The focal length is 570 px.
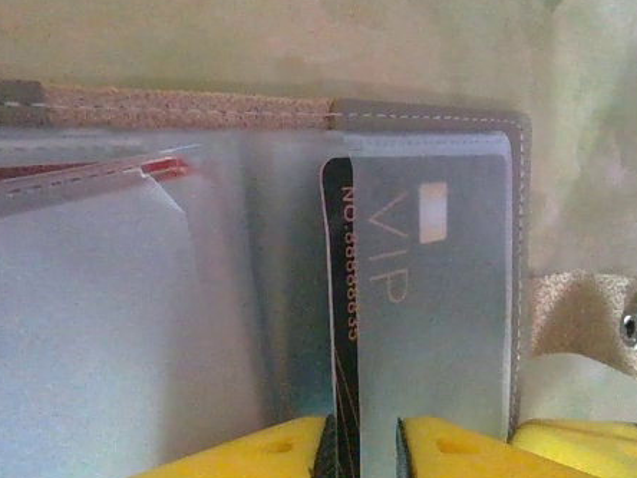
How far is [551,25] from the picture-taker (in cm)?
13.7

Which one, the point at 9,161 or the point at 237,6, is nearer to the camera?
the point at 9,161

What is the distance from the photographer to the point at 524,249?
0.442 feet

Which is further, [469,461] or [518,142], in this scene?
[518,142]

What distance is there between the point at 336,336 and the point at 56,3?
0.199 ft

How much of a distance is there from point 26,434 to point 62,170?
31 millimetres

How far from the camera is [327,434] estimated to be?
0.280 ft

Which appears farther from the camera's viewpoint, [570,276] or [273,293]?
[570,276]

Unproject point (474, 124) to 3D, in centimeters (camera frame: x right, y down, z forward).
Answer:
(3.5, -2.6, 12.3)

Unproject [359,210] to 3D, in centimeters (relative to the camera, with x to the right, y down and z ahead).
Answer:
(0.7, -0.5, 9.0)

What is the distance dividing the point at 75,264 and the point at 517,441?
0.359 feet

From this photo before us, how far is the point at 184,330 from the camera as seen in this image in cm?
7.7

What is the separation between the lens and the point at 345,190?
87 millimetres

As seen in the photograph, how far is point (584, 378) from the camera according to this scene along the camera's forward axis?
162mm

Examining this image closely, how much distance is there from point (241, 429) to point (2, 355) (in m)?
0.035

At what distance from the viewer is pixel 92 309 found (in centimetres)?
7.0

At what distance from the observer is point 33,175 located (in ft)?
0.218
